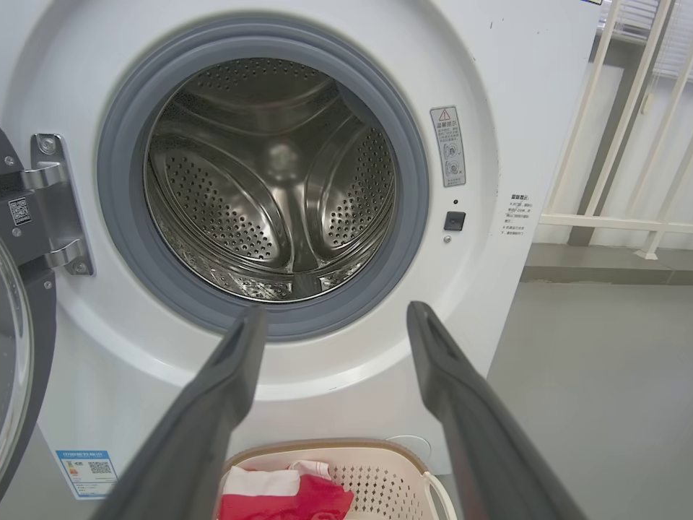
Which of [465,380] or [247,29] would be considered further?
[247,29]

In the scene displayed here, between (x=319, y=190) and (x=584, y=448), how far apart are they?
0.755 m

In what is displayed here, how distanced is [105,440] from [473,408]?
55.5cm

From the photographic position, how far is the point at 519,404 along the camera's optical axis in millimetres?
771

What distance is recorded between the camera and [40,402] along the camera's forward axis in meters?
0.315

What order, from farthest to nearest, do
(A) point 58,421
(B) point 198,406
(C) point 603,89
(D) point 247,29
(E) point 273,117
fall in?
(C) point 603,89 → (E) point 273,117 → (A) point 58,421 → (D) point 247,29 → (B) point 198,406

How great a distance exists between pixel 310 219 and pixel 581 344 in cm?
89.0

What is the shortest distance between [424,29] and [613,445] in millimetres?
848

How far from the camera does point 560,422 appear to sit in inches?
28.99

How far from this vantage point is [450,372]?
0.244ft

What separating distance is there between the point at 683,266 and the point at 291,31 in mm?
1990

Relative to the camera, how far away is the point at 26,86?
11.62 inches

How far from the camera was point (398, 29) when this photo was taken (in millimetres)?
322

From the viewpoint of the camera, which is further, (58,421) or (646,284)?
(646,284)

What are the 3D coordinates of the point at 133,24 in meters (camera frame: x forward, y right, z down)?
(0.296, -0.177, -0.197)

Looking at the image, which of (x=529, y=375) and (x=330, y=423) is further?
(x=529, y=375)

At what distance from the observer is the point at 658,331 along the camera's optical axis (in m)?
1.125

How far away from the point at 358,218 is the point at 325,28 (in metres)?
0.462

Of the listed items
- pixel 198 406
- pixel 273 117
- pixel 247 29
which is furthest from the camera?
pixel 273 117

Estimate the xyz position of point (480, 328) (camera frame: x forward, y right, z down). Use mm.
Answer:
(452, 175, 91)

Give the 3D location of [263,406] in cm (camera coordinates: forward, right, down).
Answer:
(45.8, -10.9, 19.5)

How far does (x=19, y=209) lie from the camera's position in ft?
0.940

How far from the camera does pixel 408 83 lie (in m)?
0.343
